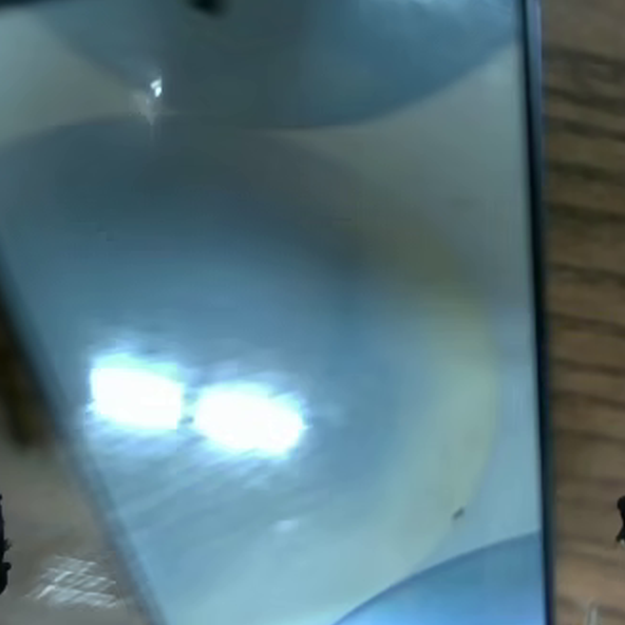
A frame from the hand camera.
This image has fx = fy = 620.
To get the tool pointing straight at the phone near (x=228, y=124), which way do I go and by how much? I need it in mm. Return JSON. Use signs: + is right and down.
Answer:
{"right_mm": -9, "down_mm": -55}
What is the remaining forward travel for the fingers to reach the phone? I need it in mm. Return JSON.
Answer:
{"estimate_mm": 13}
